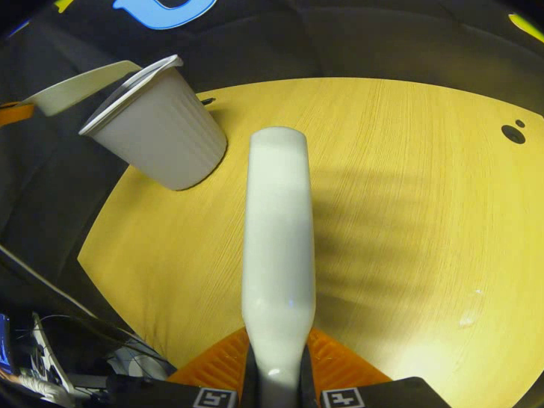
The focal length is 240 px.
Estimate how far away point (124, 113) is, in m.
0.251
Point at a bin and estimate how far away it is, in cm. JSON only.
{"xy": [157, 131], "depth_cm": 31.0}
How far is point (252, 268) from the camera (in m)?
0.103
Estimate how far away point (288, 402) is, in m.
0.085
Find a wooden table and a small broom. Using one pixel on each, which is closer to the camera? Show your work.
Wooden table: pixel (429, 211), depth ≈ 26.0 cm
Small broom: pixel (277, 227), depth ≈ 10.6 cm
Compare the depths: 10.6 < 26.0
Closer to the camera: small broom
